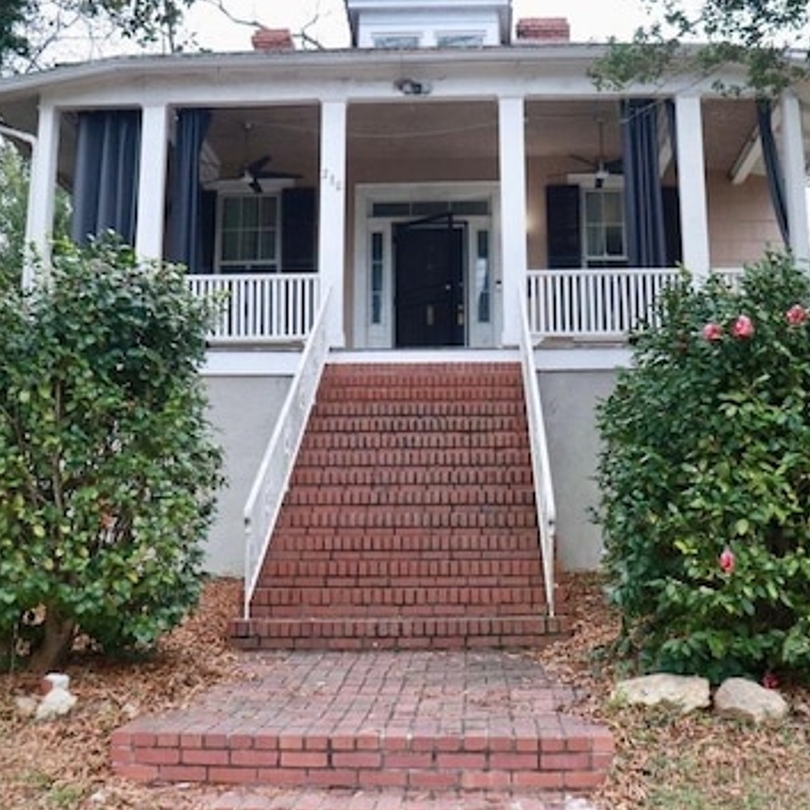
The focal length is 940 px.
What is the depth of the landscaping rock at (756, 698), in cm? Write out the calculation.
Edge pixels: (714, 693), (789, 710)
Actual size ≈ 34.2 cm
Size in pixels = √((789 − 714)² + (710 − 693)²) = 77 px
Depth = focal length × actual size / size in pixels = 940 × 34.2 / 77 = 417.5 cm
